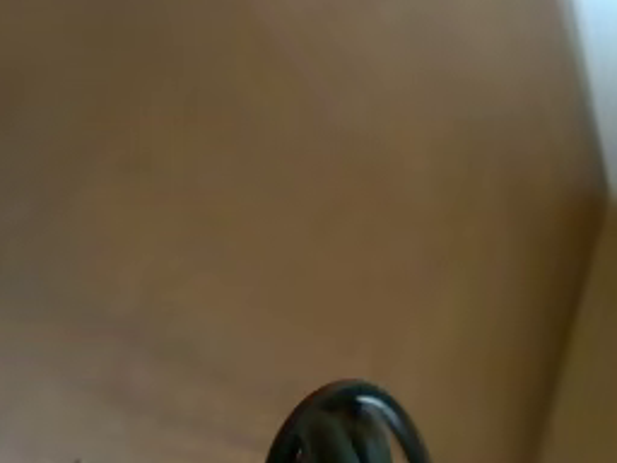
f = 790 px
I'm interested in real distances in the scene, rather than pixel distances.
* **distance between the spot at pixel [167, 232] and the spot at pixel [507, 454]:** 0.557 meters
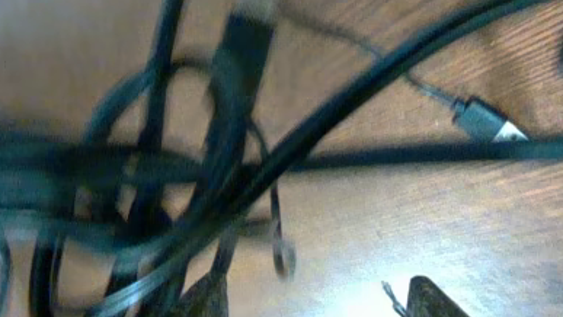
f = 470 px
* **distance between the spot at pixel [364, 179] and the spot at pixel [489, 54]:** 0.092 meters
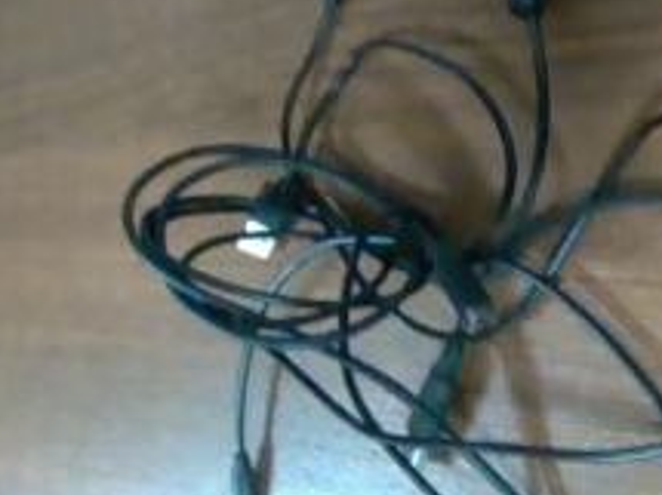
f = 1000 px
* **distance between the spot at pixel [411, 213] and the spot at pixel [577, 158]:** 0.064 meters
